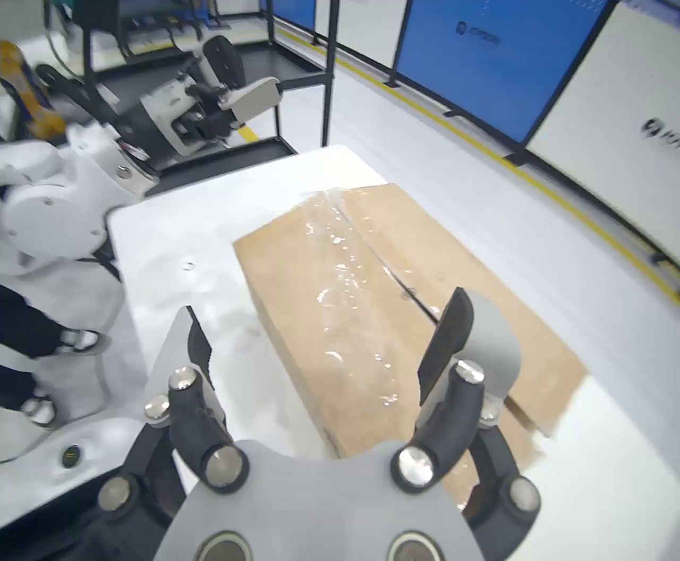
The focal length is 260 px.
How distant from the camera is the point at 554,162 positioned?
1.761m

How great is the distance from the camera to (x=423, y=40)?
6.569ft

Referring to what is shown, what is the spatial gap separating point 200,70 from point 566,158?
240.1cm

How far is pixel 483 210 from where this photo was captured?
1.579 metres

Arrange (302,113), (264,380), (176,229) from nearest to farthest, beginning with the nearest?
1. (264,380)
2. (176,229)
3. (302,113)

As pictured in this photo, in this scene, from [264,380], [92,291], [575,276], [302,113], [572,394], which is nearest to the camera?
[572,394]

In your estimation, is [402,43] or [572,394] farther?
[402,43]

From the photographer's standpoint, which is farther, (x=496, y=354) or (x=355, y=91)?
(x=355, y=91)

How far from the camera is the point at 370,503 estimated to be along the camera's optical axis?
0.169ft

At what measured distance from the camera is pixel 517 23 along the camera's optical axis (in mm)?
1487

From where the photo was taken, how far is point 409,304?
0.234 metres

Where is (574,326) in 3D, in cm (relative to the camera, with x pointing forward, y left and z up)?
(120.5, -118.1, -20.4)

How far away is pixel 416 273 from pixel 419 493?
0.222 m

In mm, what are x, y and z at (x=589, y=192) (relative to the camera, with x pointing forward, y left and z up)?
(1691, -1826, 667)

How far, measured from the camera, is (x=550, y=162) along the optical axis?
1780mm

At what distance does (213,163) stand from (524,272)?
1599 millimetres

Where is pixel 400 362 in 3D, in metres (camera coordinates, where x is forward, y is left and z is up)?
(0.210, -0.054, -0.064)

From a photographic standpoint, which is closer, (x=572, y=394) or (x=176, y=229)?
(x=572, y=394)

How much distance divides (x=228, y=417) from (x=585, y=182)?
2.499m

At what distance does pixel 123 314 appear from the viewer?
3.444ft

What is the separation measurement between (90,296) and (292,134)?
5.012 feet

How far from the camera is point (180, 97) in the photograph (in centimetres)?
23.3

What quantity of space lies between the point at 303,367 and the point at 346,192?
0.211 meters
